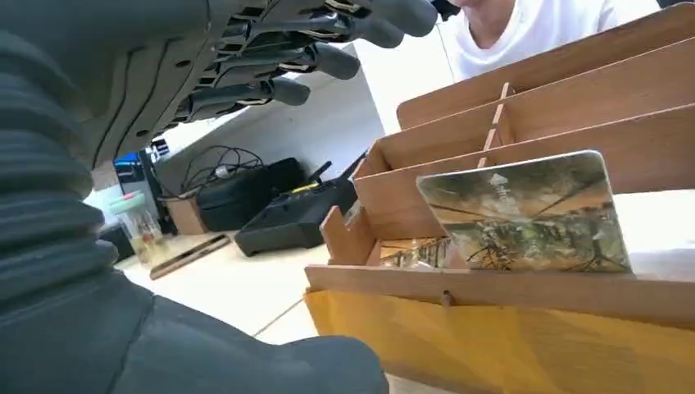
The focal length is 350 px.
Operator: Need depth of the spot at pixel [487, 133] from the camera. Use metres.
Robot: 0.236 metres.
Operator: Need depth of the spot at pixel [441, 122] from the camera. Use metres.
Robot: 0.254 metres.
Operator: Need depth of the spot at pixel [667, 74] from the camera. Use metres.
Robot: 0.173 metres.
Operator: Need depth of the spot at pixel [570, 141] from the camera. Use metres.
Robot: 0.164 metres.
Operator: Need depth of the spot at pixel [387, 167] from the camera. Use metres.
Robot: 0.293 metres.
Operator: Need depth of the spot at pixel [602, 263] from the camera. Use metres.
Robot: 0.110 metres.
